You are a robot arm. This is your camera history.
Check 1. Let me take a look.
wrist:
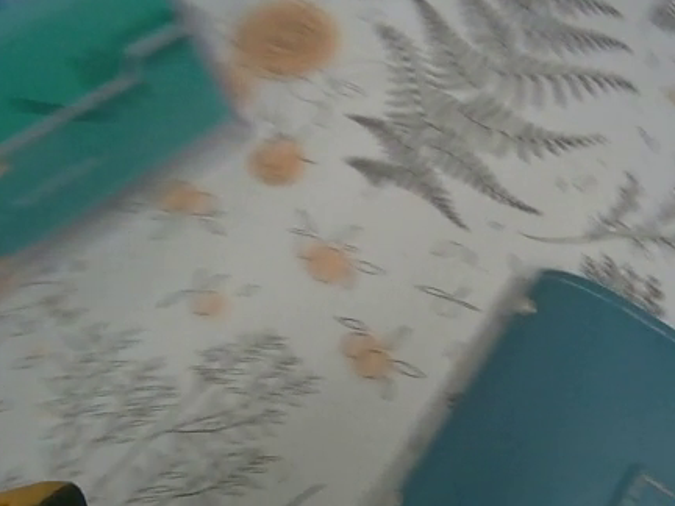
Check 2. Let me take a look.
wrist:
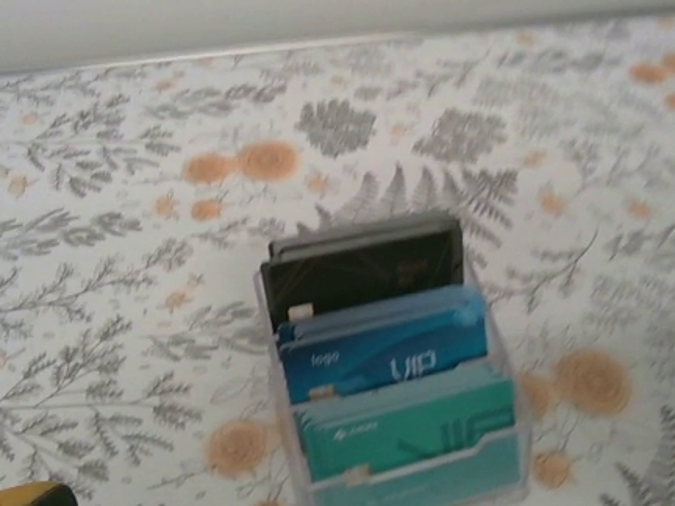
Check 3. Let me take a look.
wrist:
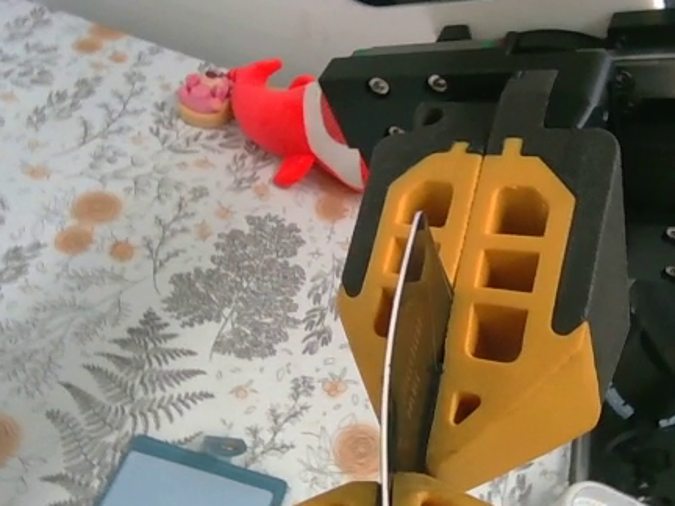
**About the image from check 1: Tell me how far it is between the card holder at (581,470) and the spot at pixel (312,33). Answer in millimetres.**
188

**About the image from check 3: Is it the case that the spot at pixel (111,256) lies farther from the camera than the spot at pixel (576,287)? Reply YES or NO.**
YES

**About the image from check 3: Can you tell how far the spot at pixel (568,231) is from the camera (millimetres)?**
109

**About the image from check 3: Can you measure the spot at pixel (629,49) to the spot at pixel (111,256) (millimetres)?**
446

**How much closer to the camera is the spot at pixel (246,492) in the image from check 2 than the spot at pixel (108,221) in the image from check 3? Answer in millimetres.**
240

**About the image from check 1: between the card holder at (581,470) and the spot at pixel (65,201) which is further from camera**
spot at pixel (65,201)

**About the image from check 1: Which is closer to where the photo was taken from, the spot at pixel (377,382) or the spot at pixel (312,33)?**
spot at pixel (377,382)

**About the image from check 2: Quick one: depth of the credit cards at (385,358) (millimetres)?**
272

